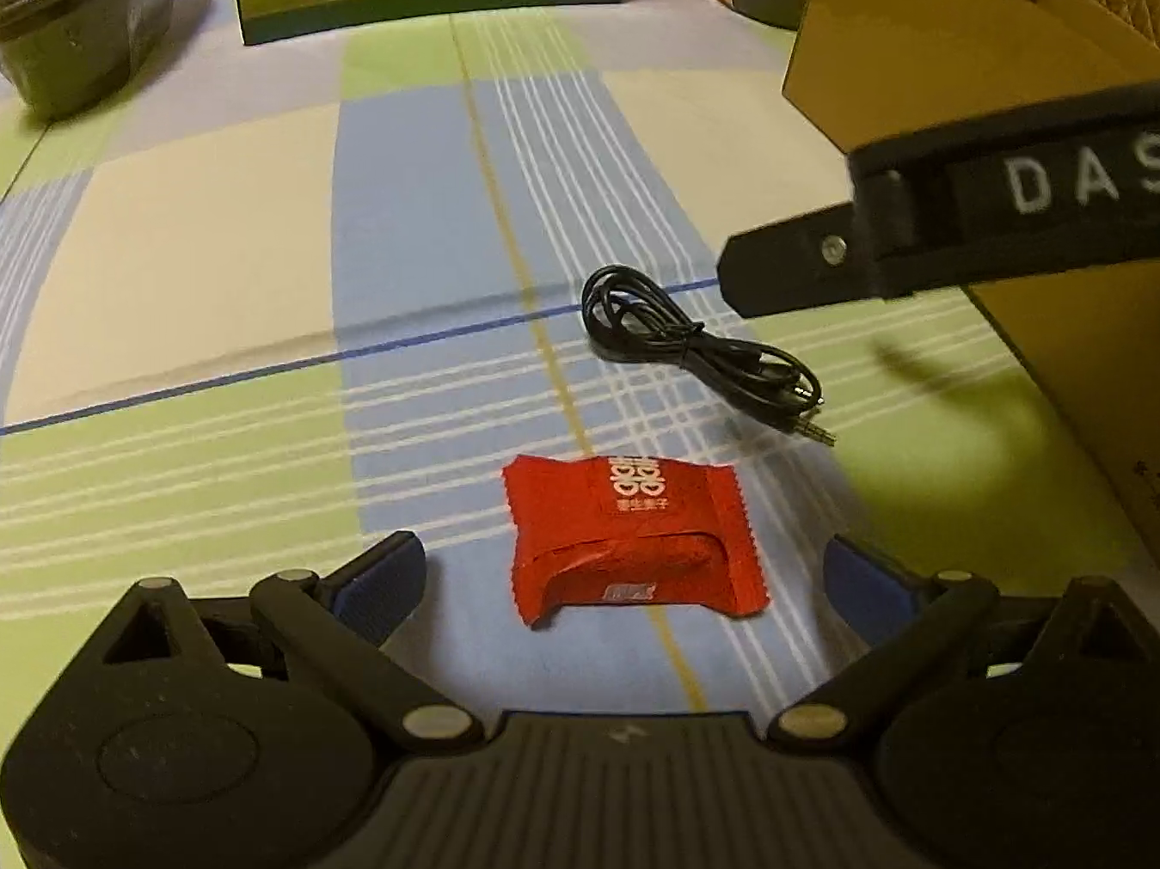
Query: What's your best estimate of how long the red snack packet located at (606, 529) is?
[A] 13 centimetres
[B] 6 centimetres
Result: B
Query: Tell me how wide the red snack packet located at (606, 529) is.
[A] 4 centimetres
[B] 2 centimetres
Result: A
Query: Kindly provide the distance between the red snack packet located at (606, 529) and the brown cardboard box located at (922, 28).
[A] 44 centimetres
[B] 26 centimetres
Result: B
